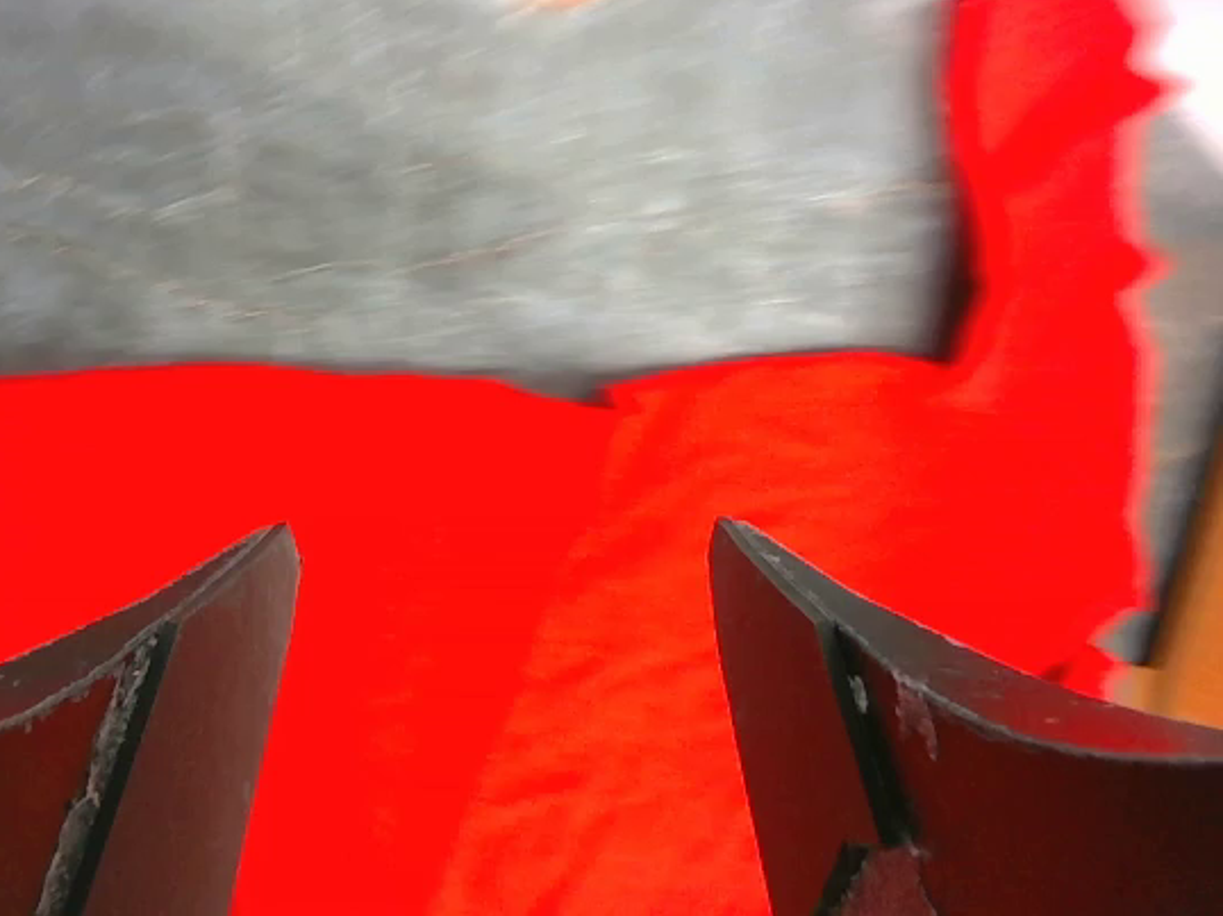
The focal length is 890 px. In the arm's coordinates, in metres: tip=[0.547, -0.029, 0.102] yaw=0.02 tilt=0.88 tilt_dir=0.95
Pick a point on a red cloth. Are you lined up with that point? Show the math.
Red cloth: pixel (503, 787)
Where the gripper would land if lowered straight down: (310, 453)
Gap right in the picture ≈ 0.061 m
Gap up in the picture ≈ -0.117 m
Picture right, in the arm's axes = (cos(yaw), sin(yaw)) = (cos(0.02), sin(0.02)) = (1.000, 0.020)
Picture up, in the arm's axes = (-sin(yaw), cos(yaw)) = (-0.020, 1.000)
Move = gap right · picture right + gap up · picture up = 0.061 · (1.000, 0.020) + (-0.117) · (-0.020, 1.000) = (0.063, -0.116) m
Goal = tip + move = (0.547, -0.029) + (0.063, -0.116) = (0.610, -0.145) m
Length of the move = √(0.063² + (-0.116)²) = 0.132 m
Lined up (within 0.02 m)? 0.132 ≥ 0.02, so no
